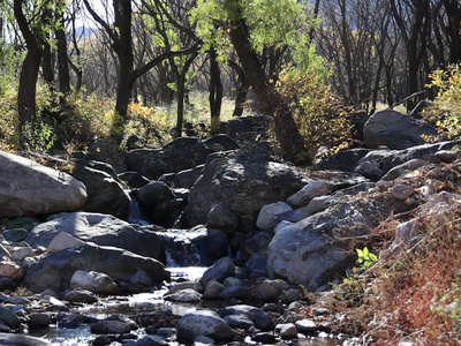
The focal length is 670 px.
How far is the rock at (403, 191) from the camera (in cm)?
810.2
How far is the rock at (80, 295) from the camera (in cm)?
770.7
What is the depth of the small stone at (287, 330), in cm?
616.4
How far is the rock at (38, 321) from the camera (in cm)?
660.9
